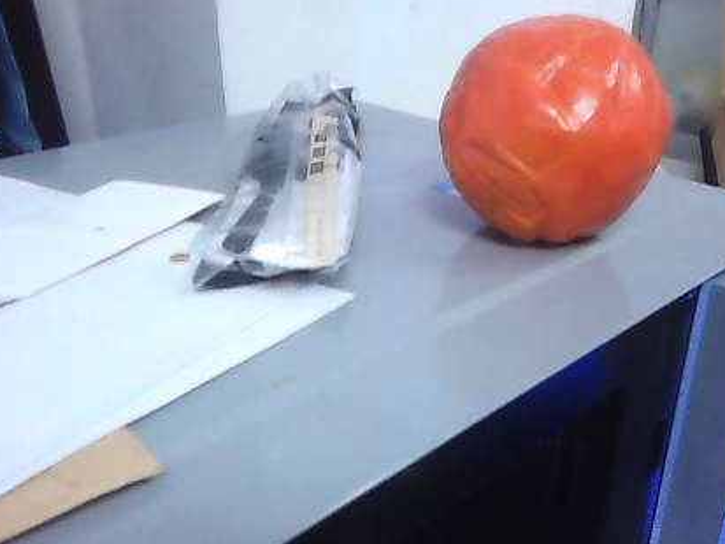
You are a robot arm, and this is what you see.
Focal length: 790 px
Query: Width of the orange greater than 3cm?
A: Yes B: No
Result: A
Query: From the camera's point of view, which is nearer: the shiny plastic packet or the orange?
A: the shiny plastic packet B: the orange
Result: B
